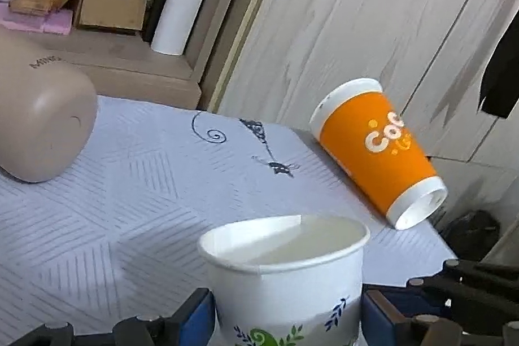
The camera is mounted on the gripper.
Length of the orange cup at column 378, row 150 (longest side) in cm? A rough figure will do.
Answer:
15 cm
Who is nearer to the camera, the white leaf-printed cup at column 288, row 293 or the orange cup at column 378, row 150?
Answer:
the white leaf-printed cup
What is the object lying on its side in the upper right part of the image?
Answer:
An orange paper cup
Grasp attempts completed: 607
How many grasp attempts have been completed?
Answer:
A total of 607 grasp attempts have been completed.
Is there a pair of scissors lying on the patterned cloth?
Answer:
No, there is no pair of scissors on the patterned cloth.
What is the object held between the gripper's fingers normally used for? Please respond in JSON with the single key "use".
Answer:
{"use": "holding beverages for drinking"}
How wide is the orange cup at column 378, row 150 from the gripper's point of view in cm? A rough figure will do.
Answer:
7 cm
